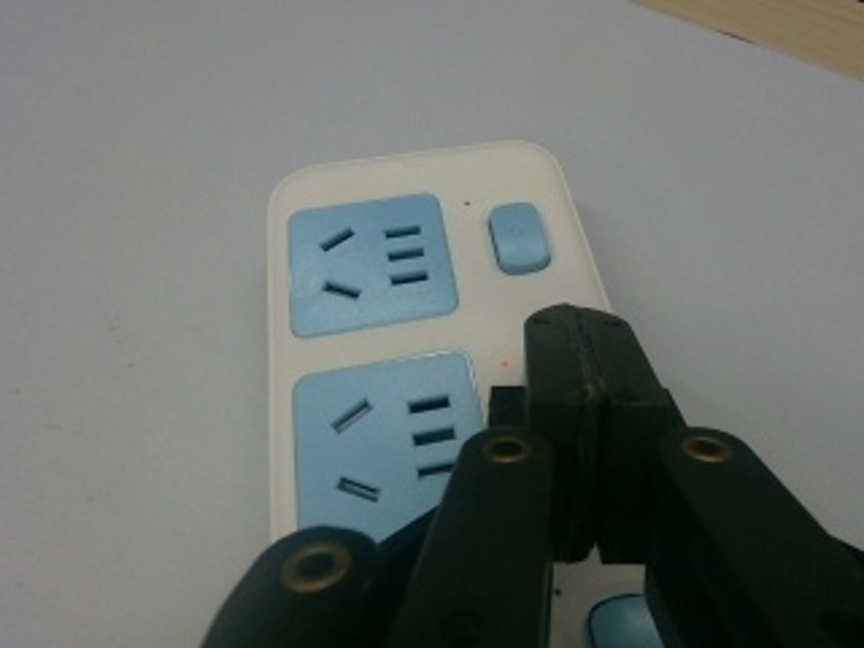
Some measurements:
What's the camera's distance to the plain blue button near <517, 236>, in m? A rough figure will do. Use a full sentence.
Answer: The plain blue button near <517, 236> sits 0.13m from the camera.
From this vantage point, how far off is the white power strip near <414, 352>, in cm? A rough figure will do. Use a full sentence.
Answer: The camera sees the white power strip near <414, 352> at a depth of 12cm.
